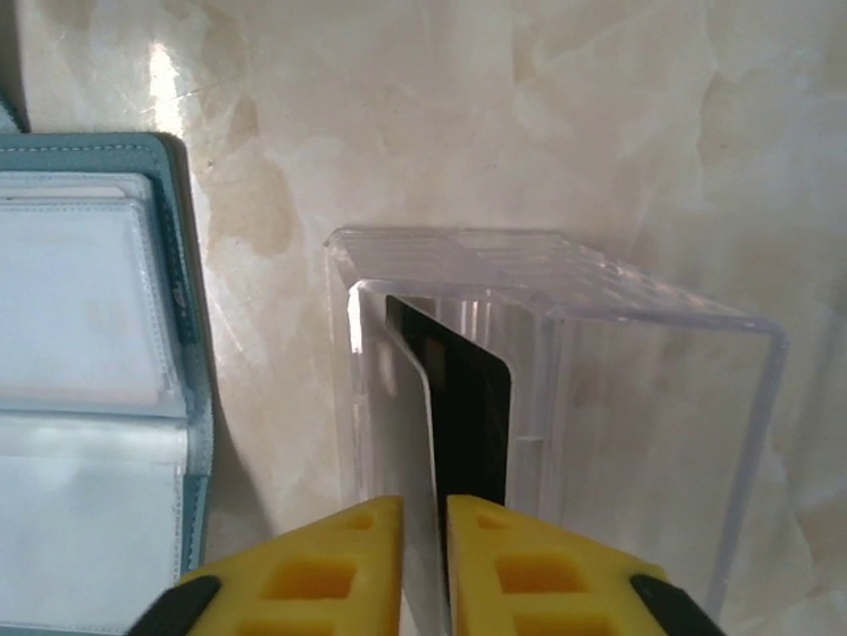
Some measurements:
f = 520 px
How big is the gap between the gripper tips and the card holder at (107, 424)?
approximately 11 cm

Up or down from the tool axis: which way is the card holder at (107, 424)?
down

